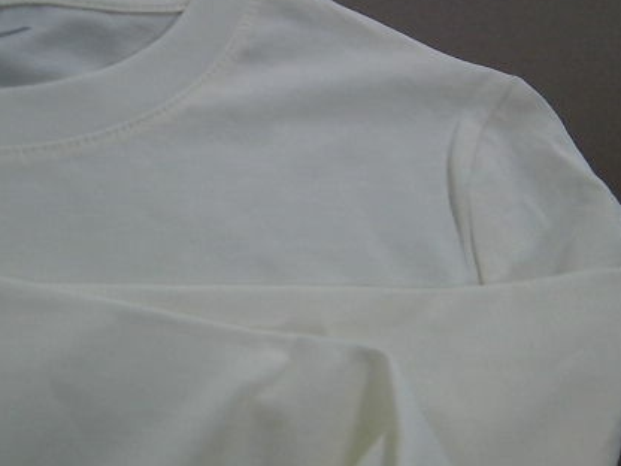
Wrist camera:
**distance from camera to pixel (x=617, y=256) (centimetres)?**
27.7 centimetres

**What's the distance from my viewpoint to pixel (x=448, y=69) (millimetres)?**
290 millimetres

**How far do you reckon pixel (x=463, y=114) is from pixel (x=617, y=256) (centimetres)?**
8.0 centimetres

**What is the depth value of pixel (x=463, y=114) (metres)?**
0.285 metres

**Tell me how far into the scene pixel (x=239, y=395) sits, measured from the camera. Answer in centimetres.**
21.0 centimetres

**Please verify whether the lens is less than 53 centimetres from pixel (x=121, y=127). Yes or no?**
Yes

